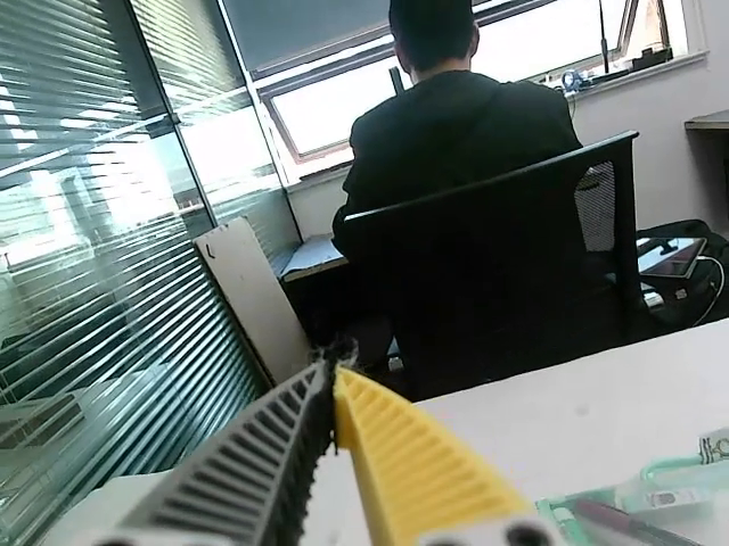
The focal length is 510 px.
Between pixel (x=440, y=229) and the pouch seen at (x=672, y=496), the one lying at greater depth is pixel (x=440, y=229).
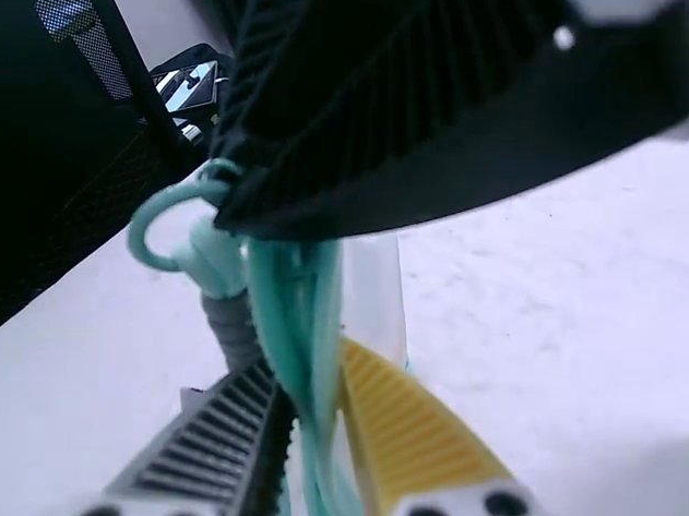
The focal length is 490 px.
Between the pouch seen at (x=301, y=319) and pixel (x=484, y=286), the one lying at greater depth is pixel (x=484, y=286).
